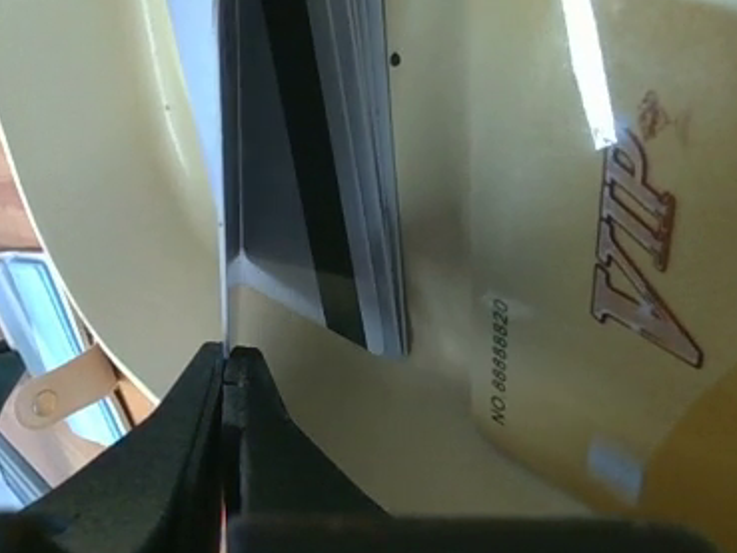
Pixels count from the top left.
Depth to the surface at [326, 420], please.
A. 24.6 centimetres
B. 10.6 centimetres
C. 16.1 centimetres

C

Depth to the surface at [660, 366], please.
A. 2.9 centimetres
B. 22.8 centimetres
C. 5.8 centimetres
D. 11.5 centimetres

D

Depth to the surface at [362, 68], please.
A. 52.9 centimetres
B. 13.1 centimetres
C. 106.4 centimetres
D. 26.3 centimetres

B

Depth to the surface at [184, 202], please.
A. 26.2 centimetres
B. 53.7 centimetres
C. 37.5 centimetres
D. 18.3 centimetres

D

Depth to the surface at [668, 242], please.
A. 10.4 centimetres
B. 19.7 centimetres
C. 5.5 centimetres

A

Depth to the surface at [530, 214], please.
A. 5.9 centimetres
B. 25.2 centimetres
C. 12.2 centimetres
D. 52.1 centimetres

C

